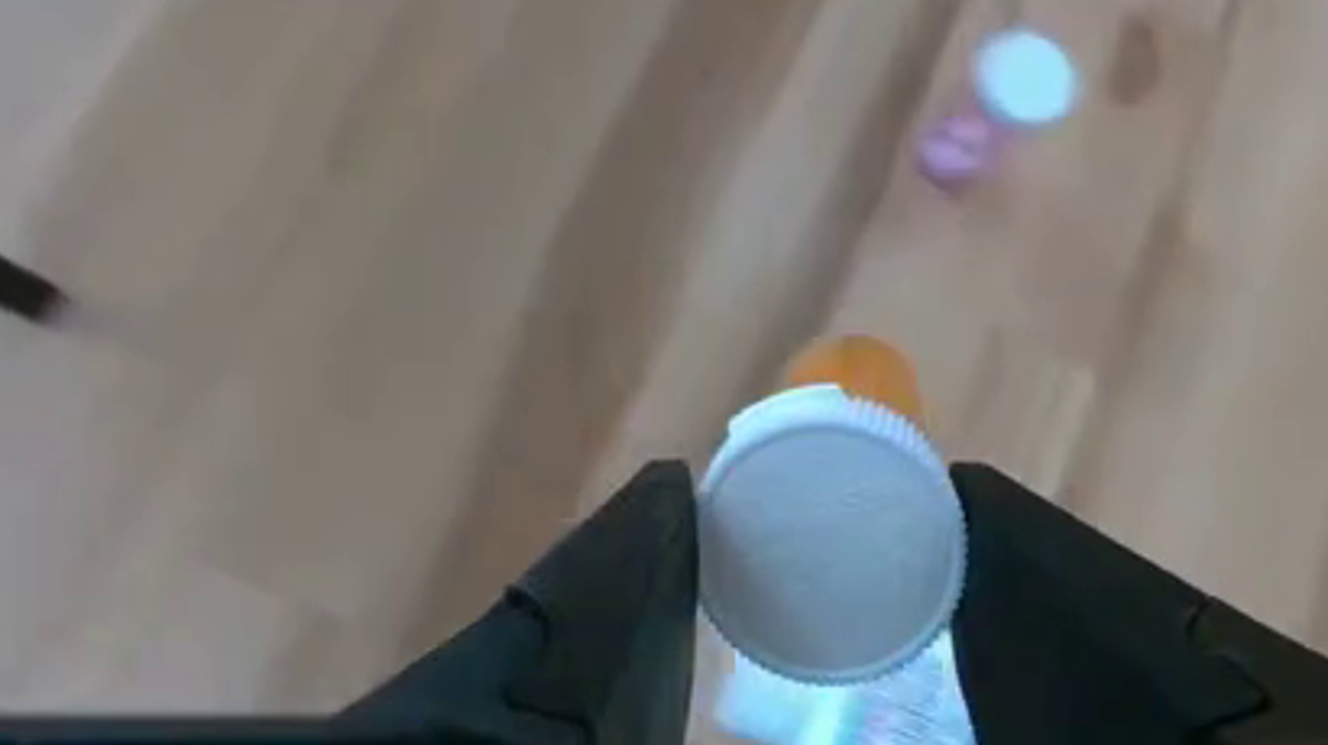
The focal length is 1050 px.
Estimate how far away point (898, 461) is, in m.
0.095
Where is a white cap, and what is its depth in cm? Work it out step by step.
Pixel: (834, 516)
Endpoints: (832, 387), (832, 681)
Apparent span = 681 - 387 = 294 px
Real span ≈ 2.7 cm
Depth = focal length * real span / apparent span = 1050 * 2.7 / 294 = 9.6 cm
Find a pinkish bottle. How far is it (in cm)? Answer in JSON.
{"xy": [1028, 82], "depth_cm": 28.6}
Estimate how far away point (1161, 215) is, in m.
0.357
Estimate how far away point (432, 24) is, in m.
0.322
